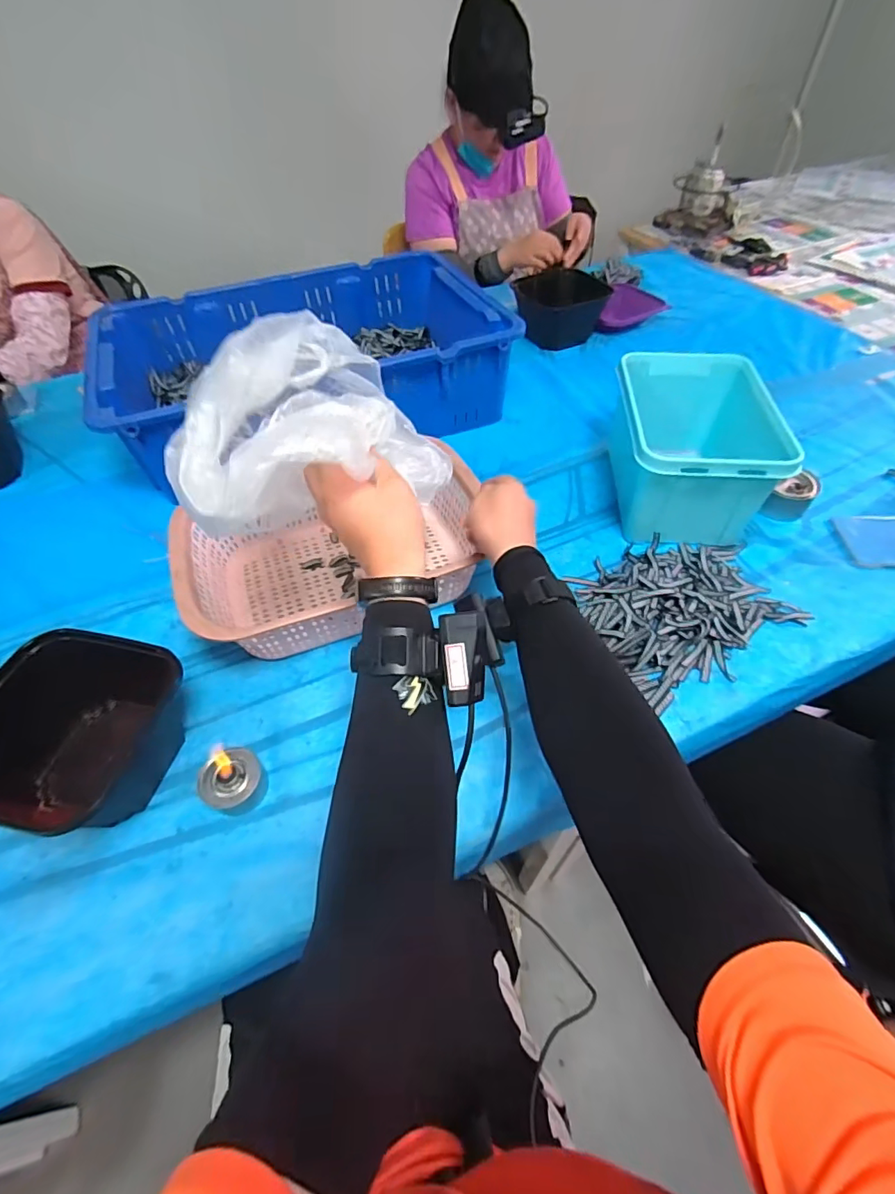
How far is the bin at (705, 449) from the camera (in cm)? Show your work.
Endpoints: (608, 452), (803, 452)
Real span ≈ 28.1 cm
Apparent span = 803 - 608 = 195 px
Focal length ≈ 510 px
Distance from the camera = focal length × real span / apparent span = 510 × 28.1 / 195 = 73.5 cm
